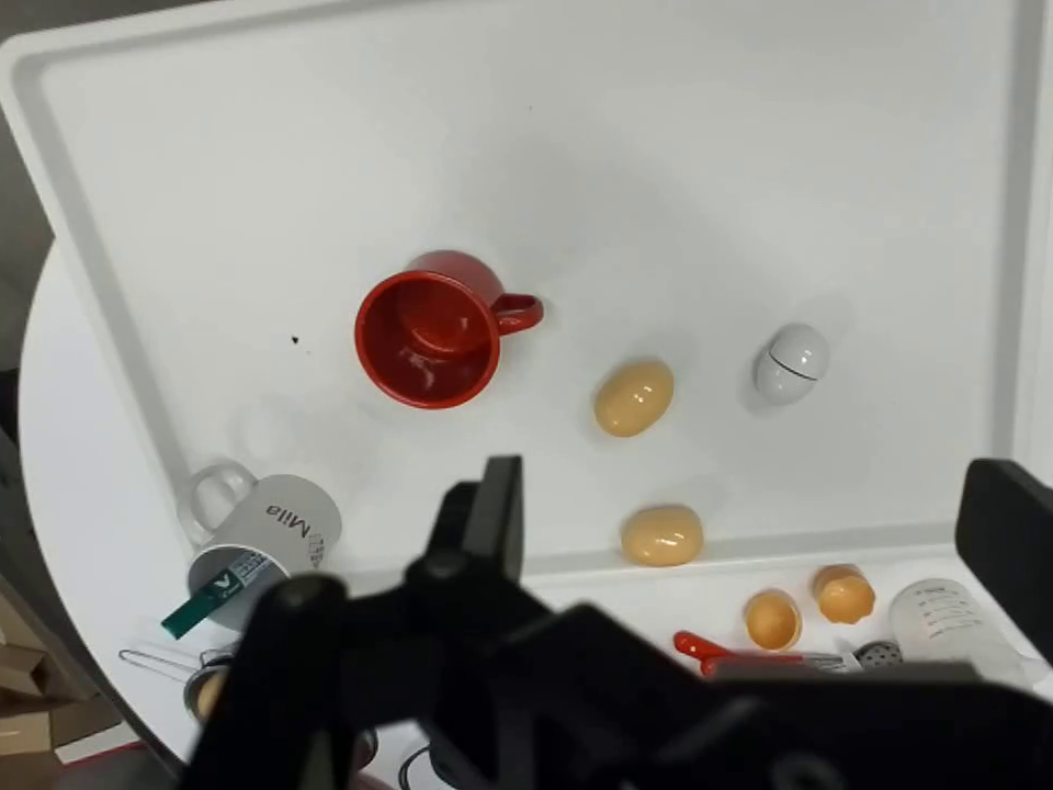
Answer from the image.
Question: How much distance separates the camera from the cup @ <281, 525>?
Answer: approximately 60.0 cm

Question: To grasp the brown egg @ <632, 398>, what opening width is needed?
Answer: approximately 4.5 cm

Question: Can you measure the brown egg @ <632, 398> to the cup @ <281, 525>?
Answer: approximately 27.9 cm

